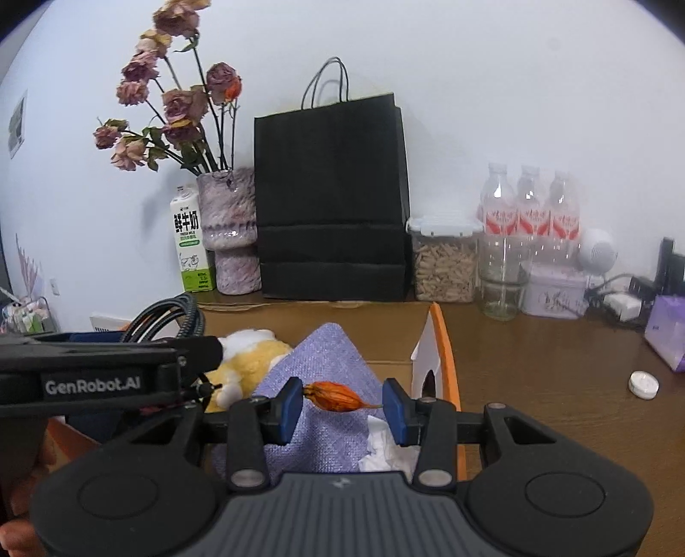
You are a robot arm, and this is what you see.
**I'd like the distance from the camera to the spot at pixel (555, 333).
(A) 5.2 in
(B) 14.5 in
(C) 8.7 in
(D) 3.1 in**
B

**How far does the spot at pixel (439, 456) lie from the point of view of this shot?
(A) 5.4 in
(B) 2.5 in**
B

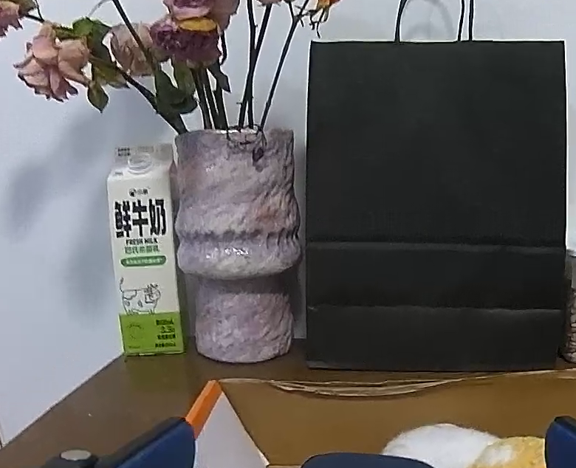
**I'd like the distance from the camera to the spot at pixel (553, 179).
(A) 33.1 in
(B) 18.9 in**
B

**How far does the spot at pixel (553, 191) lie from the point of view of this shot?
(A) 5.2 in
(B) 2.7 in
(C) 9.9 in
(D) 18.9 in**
D

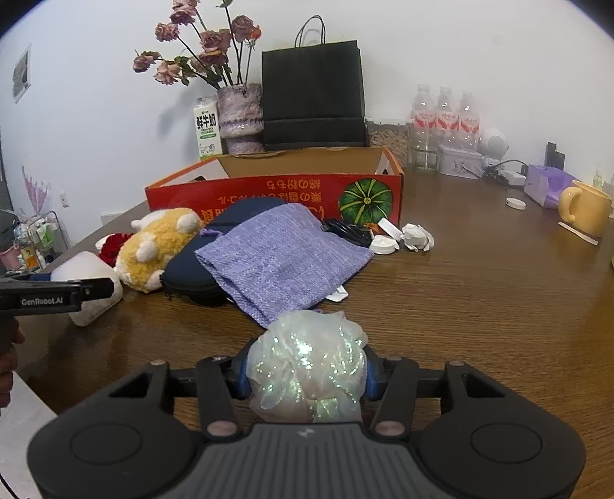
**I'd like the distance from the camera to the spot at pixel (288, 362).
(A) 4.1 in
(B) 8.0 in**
A

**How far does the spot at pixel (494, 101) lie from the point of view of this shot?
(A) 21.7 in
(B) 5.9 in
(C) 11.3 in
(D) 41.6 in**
A

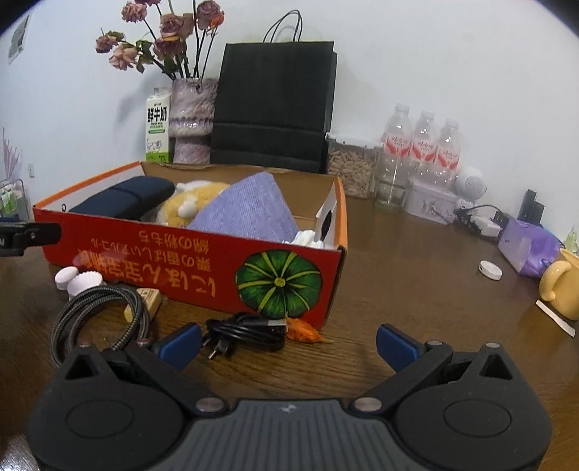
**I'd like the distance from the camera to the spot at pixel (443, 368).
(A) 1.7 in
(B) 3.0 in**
B

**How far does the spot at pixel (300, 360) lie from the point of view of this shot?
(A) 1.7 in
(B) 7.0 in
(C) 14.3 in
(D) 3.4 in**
B

